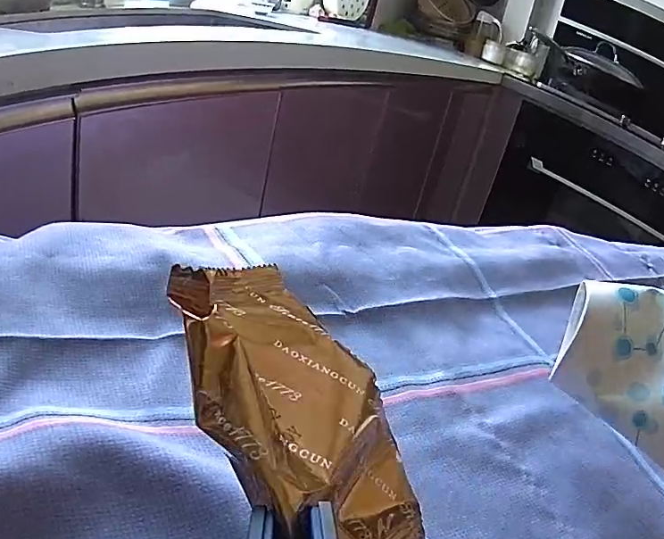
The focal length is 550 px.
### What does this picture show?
A gripper is at a crumpled brown DAOXIANGCUN wrapper lying on a bluish-grey cloth in a kitchen.

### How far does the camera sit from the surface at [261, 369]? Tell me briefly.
Estimated at 13.1 centimeters.

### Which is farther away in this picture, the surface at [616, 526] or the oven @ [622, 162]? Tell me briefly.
Farther: the oven @ [622, 162]

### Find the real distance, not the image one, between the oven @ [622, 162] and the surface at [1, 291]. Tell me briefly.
It's about 161.4 centimeters.

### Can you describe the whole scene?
A shiny brown wrapper with pale lettering sits on a bluish-grey cloth with pink and blue stripes, with the tips of a gripper at its lower end. A pale item with blue dots is at the right edge. Behind are dark purplish cabinets under a counter, with a black oven and a lidded pan to the right.

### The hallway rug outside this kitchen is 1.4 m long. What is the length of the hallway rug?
1.4 m

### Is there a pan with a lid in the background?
Yes, there is.

